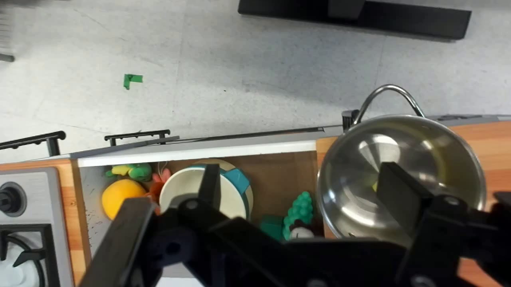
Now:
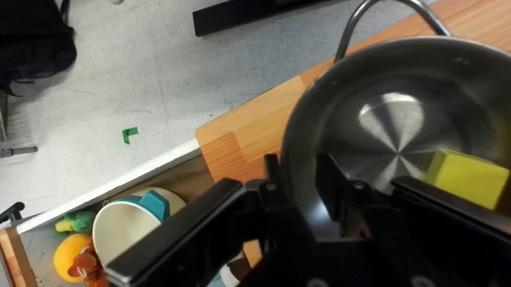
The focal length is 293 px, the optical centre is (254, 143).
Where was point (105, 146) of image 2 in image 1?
[100, 82]
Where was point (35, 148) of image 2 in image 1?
[12, 58]
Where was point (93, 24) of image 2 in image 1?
out of view
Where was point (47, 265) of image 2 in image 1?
[95, 201]
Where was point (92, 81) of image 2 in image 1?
[106, 12]
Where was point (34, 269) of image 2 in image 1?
[85, 203]
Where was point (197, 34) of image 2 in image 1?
[239, 10]
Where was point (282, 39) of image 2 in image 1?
[317, 46]
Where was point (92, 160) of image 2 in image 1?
[80, 93]
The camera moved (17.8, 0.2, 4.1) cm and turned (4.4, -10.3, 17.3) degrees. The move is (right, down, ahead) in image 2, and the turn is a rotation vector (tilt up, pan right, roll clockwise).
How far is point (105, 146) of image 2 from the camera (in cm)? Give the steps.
Same point in image 1: (100, 82)
Lens distortion: small
Without the rotation = (100, 82) rotated by (-4.4, 10.3, -17.3) degrees = (155, 145)
Shift in x = 155 − 105 = 50 px
Pixels from centre = 155 − 254 = -99 px
Depth = (focal length × move right − pixels from centre × move ahead) ÷ shift = (293 × 17.8 − (-99) × 4.1) ÷ 50 = (5215.4 − (-405.9)) ÷ 50 = 5621.3 ÷ 50 = 112.4 cm
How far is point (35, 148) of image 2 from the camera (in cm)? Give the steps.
Same point in image 1: (12, 58)
Lens distortion: small
Without the rotation = (12, 58) rotated by (-4.4, 10.3, -17.3) degrees = (82, 149)
Shift in x = 82 − 35 = 47 px
Pixels from centre = 82 − 254 = -172 px
Depth = (focal length × move right − pixels from centre × move ahead) ÷ shift = (293 × 17.8 − (-172) × 4.1) ÷ 47 = (5215.4 − (-705.2)) ÷ 47 = 5920.6 ÷ 47 = 126.0 cm
